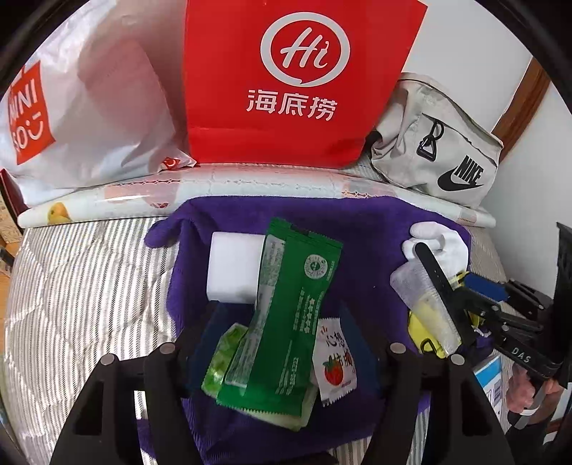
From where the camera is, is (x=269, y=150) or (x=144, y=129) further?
(x=269, y=150)

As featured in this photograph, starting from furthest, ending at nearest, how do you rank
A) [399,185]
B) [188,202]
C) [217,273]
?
[399,185] → [188,202] → [217,273]

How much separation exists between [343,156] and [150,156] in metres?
0.238

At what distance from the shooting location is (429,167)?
0.254 meters

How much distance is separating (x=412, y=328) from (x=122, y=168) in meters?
0.336

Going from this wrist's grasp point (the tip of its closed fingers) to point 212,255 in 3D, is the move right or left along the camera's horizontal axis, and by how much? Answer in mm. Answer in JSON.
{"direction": "left", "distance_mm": 50}

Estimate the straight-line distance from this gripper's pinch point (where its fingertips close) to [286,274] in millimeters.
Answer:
20

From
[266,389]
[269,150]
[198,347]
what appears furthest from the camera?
[269,150]

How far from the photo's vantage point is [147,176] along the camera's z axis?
188mm

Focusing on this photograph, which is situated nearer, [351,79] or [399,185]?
[351,79]

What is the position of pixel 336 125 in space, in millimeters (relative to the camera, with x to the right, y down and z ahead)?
(63, -145, 224)

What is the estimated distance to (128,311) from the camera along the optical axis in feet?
0.503

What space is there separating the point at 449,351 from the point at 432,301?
6.0 cm

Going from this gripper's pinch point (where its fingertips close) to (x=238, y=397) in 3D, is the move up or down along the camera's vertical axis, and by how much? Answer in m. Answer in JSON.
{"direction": "down", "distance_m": 0.056}

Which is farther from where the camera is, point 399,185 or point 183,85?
point 399,185

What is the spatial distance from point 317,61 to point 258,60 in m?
0.056

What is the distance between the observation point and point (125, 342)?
0.139 meters

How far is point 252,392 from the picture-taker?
11.2 centimetres

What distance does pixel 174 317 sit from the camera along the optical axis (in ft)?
0.430

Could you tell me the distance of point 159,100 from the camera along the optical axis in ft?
0.552

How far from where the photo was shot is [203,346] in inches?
3.08

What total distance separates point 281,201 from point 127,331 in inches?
7.18

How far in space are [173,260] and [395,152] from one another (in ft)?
1.031

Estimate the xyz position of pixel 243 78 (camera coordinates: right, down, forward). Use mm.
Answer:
(-38, -163, 162)

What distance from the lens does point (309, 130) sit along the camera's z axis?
228 mm

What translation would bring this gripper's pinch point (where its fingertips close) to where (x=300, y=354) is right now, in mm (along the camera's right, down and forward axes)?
(12, 32, -4)

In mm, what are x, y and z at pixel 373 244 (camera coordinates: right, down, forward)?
(102, -5, 233)
